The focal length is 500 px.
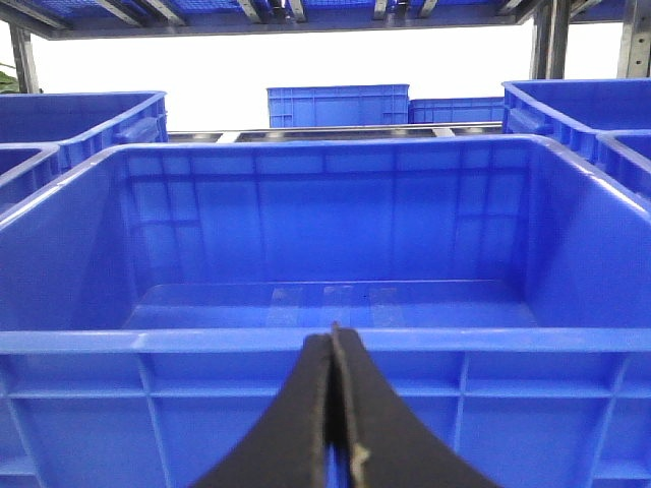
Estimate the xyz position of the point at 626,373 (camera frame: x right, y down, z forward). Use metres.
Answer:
(0.127, 0.059, 0.211)

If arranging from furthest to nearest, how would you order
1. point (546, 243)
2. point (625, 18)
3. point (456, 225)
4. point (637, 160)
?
point (625, 18) > point (456, 225) > point (546, 243) > point (637, 160)

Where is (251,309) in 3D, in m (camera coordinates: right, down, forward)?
(-0.073, 0.079, 0.515)

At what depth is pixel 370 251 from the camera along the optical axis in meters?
0.535

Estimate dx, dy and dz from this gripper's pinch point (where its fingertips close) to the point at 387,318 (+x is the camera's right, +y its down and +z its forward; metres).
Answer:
(0.060, 0.052, 0.374)

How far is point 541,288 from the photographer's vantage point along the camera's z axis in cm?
46.6

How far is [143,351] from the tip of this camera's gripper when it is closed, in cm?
12.3

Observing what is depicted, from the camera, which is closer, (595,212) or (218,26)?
(595,212)

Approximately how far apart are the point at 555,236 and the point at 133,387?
0.361 m

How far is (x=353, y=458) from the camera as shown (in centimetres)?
6.9

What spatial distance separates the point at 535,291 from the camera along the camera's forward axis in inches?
18.91

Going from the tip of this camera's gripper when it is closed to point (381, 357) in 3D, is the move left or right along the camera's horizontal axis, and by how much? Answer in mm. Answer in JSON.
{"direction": "right", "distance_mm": 22}

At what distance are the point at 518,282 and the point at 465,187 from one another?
0.376ft

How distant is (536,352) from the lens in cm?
20.8

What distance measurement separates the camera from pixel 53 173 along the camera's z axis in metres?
0.489

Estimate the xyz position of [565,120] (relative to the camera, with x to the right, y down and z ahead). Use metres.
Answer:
(0.265, -0.123, 0.552)

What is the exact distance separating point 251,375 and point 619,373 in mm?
155

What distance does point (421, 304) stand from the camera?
1.679 feet

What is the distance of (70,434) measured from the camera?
23.7 centimetres

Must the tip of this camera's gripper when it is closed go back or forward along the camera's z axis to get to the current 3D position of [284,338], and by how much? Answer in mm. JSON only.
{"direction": "forward", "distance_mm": 95}

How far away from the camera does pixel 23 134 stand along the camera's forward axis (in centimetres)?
83.9

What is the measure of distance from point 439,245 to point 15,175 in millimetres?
402

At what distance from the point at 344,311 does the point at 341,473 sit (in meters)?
0.412

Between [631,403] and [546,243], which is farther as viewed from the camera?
[546,243]

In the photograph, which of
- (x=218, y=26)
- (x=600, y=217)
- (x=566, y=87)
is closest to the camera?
(x=600, y=217)

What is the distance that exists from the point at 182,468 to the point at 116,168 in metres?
0.330

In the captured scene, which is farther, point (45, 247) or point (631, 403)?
point (45, 247)
